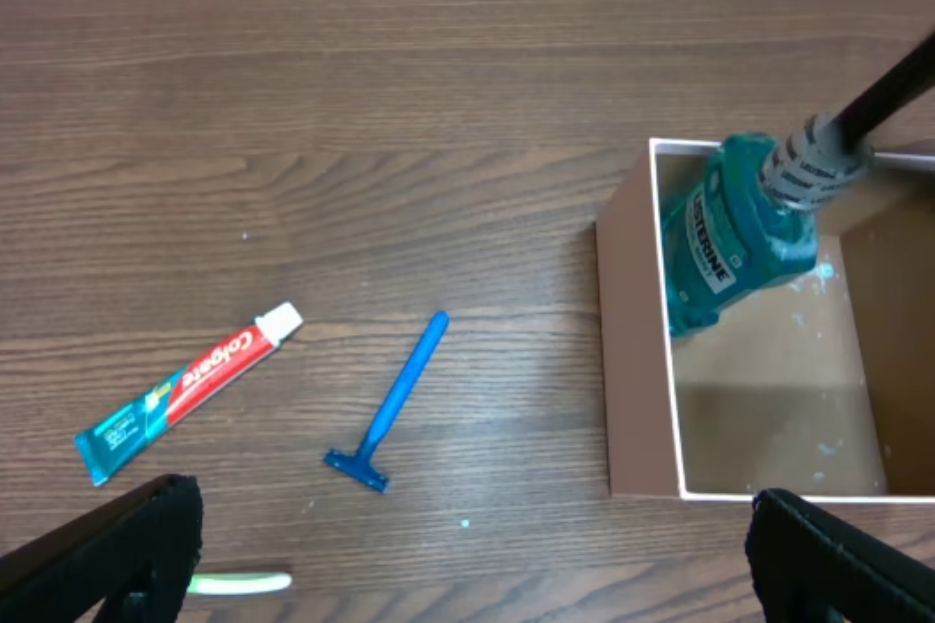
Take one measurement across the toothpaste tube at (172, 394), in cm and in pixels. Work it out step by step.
True span ≈ 14.5 cm
Edge pixels: (86, 462), (289, 305)
Apparent span = √((289 - 86)² + (462 - 305)²) = 257 px
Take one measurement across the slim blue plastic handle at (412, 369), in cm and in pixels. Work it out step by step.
True span ≈ 10.1 cm
Edge pixels: (362, 458), (444, 313)
Apparent span = √((444 - 362)² + (458 - 313)²) = 167 px
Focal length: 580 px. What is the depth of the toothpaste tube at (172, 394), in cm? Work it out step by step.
Distance from the camera = focal length · true span / apparent span = 580 · 14.5 / 257 = 32.7 cm
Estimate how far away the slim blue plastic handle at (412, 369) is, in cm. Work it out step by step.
Distance from the camera = focal length · true span / apparent span = 580 · 10.1 / 167 = 35.1 cm
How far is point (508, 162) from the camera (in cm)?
41.8
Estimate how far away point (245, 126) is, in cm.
40.9
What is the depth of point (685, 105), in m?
0.446
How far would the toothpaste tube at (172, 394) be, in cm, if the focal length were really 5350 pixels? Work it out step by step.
Distance from the camera = focal length · true span / apparent span = 5350 · 14.5 / 257 = 301.8 cm
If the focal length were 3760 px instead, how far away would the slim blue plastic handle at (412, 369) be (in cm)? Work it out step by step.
Distance from the camera = focal length · true span / apparent span = 3760 · 10.1 / 167 = 227.4 cm
